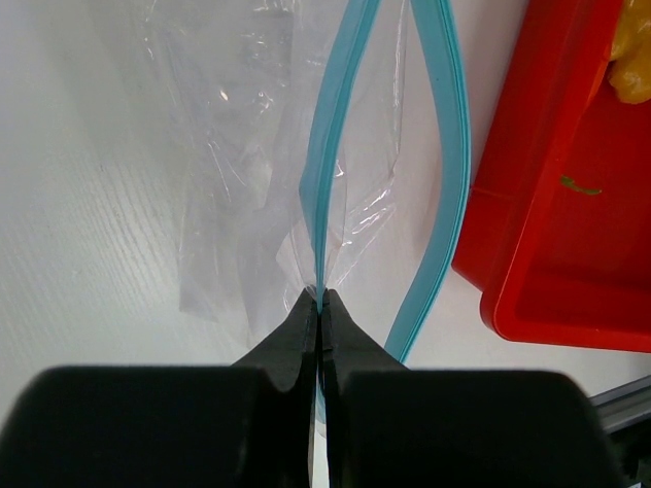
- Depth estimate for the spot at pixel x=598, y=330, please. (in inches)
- 9.0 inches, roughly.
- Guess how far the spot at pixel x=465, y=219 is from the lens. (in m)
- 0.272 metres or so.
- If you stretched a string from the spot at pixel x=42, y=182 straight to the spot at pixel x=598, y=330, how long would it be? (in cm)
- I get 32.1 centimetres.
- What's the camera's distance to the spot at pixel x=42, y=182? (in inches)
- The depth is 8.4 inches.
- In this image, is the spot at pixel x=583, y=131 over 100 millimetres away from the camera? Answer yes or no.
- Yes
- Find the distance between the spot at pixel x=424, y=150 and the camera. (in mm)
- I'd estimate 259 millimetres.
